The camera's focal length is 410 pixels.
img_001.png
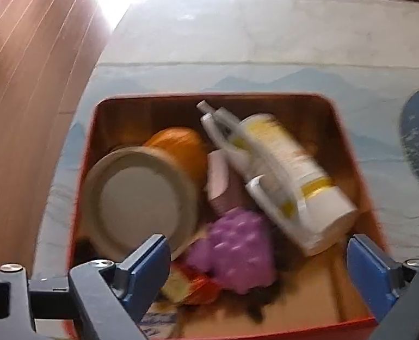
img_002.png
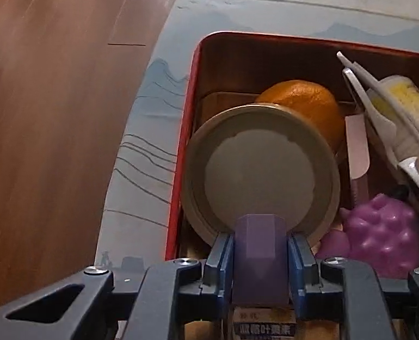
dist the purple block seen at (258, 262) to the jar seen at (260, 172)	5 cm
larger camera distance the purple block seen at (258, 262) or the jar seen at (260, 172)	The jar
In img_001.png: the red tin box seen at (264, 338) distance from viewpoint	19 cm
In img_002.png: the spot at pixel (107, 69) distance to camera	132 cm
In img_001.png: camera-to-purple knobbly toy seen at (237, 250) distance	23 cm
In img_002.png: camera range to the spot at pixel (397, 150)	20 cm
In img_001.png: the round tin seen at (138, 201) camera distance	25 cm
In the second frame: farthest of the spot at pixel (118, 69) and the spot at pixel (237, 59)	The spot at pixel (118, 69)
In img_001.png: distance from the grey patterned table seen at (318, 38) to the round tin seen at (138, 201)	33 cm
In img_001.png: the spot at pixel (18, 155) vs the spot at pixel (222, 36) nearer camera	The spot at pixel (222, 36)
